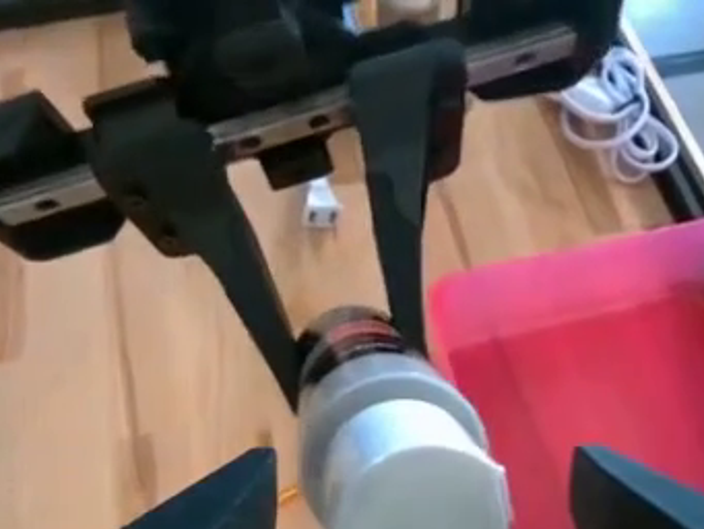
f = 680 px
[INFO] jaw tip to the pink tray near (x=628, y=352) distance: 31 cm
